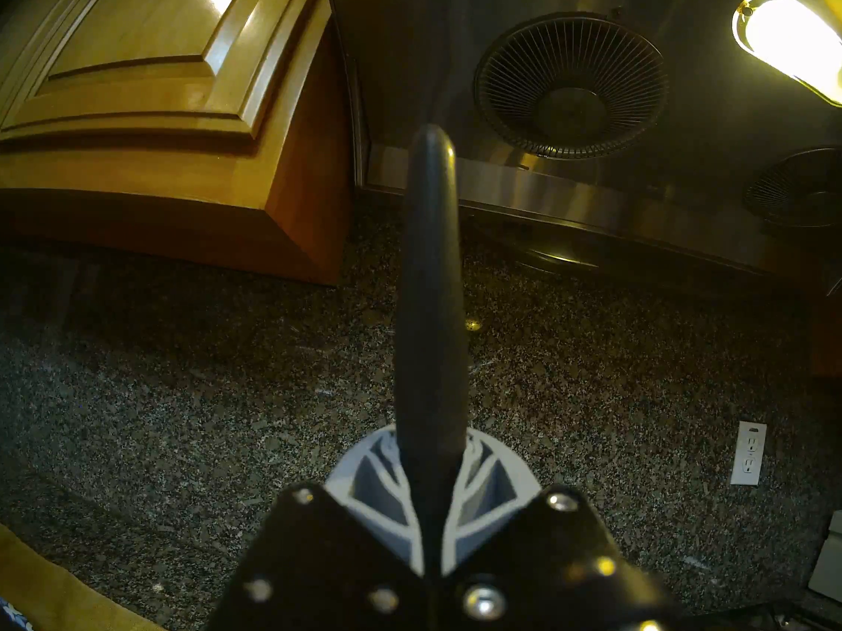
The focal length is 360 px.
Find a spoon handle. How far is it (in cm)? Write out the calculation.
Location: (430, 291)
Opposite edges: (394, 349), (468, 349)
Size in pixels = 468 - 394 = 74 px
Physical size ≈ 2.1 cm
Depth = focal length * physical size / size in pixels = 360 * 2.1 / 74 = 10.2 cm
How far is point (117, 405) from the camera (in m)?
0.53
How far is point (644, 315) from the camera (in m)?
0.58
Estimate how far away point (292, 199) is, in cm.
34.3
